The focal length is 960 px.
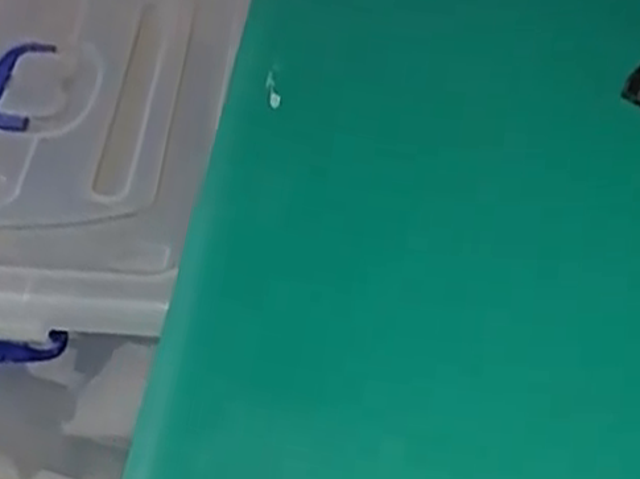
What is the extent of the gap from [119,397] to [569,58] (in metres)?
0.591

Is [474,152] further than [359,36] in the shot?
Yes

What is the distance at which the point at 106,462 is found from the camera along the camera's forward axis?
3.605 feet

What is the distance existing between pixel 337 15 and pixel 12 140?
14.05 inches

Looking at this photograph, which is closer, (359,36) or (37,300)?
(37,300)

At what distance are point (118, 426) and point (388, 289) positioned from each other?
369 millimetres

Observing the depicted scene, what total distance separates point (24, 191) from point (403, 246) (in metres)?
0.442

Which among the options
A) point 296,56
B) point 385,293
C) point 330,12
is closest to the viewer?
point 330,12

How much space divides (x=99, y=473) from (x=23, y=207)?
1.149 feet

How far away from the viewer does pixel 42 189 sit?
3.125 feet

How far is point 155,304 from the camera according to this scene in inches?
33.30

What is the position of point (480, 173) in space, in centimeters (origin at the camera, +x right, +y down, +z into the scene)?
(17.8, -7.3, 105.5)

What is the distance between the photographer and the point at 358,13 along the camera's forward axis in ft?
2.962

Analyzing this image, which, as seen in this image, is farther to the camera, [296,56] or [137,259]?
[296,56]

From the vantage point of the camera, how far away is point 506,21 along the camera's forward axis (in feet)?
2.945

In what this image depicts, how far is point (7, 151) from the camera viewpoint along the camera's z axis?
0.987 metres

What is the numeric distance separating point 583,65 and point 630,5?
0.087 meters

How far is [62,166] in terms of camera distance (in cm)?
96.0

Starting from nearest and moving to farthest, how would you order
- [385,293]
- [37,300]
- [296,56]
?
[37,300], [296,56], [385,293]

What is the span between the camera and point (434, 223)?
1.128 meters

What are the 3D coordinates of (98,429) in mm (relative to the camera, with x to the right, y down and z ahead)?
(-240, 206, 1046)

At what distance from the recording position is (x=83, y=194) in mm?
933

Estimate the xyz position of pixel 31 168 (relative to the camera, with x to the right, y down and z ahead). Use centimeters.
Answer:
(-29.0, -7.2, 97.0)
